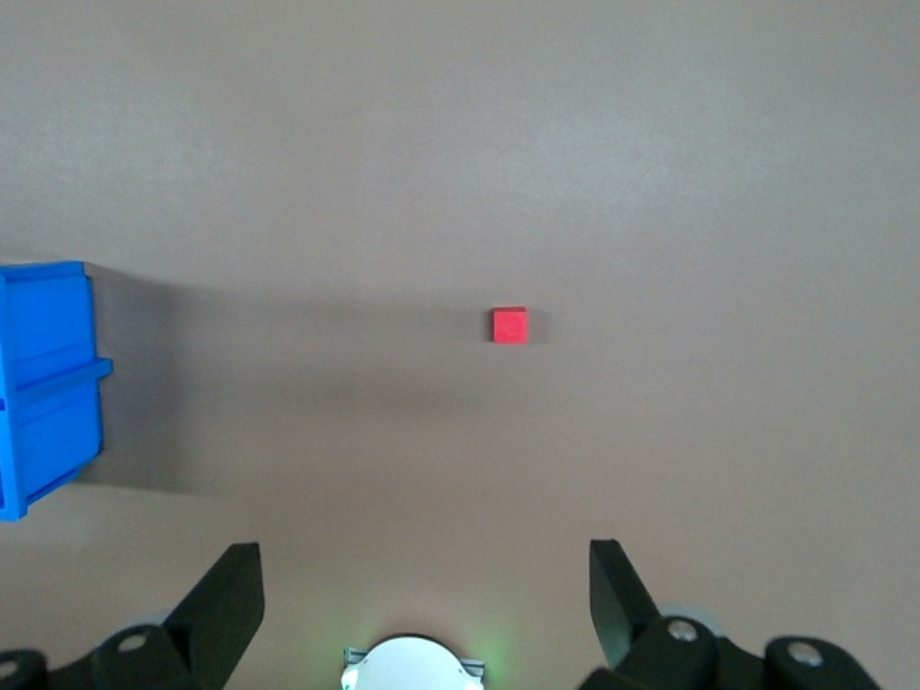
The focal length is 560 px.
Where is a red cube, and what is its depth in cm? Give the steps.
Position in the image: (509, 319)
Endpoints: (510, 306), (510, 344)
Apparent span = 344 - 306 = 38 px
Physical span: about 4.0 cm
Depth = focal length * physical span / apparent span = 560 * 4.0 / 38 = 58.9 cm
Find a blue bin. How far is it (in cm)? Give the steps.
Position in the image: (52, 370)
Endpoints: (56, 263), (56, 488)
Apparent span = 488 - 263 = 225 px
Physical span: about 24.9 cm
Depth = focal length * physical span / apparent span = 560 * 24.9 / 225 = 62.0 cm
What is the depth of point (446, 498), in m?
0.686
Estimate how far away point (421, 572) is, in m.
0.711
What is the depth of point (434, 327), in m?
0.639
